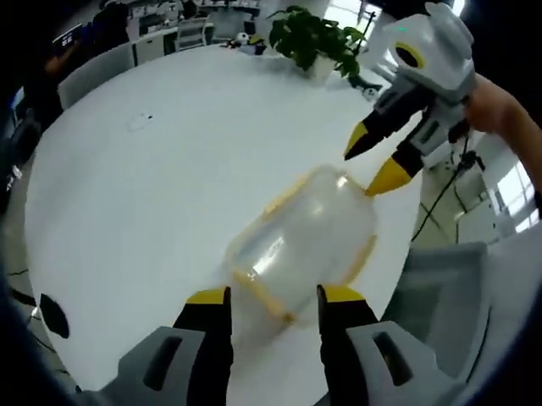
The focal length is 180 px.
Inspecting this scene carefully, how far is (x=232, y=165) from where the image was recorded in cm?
27.8

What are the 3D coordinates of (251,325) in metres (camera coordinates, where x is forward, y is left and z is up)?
(0.176, 0.028, -0.143)

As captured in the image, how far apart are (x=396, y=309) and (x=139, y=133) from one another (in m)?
0.595

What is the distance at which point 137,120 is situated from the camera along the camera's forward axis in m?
0.287

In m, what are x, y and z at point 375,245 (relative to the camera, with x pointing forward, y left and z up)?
(0.264, -0.168, -0.070)

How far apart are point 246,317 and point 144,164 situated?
28.4 cm

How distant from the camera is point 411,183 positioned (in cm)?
37.8

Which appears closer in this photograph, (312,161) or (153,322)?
(153,322)

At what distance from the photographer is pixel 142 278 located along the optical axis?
16.7 cm

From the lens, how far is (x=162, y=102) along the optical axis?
328 millimetres

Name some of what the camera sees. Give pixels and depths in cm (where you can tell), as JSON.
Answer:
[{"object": "clear plastic food container", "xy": [301, 241]}, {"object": "potted plant", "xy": [313, 38]}, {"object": "white round table", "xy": [169, 194], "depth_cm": 23.0}, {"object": "grey chair", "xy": [457, 288]}]

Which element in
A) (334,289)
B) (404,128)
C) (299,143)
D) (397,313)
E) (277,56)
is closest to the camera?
(334,289)

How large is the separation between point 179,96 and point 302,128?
32.6cm

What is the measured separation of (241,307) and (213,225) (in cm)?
11.1

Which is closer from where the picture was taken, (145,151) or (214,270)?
(214,270)

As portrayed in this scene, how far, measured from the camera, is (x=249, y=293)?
195mm

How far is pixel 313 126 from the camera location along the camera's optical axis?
37.9 cm

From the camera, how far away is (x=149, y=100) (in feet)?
1.072
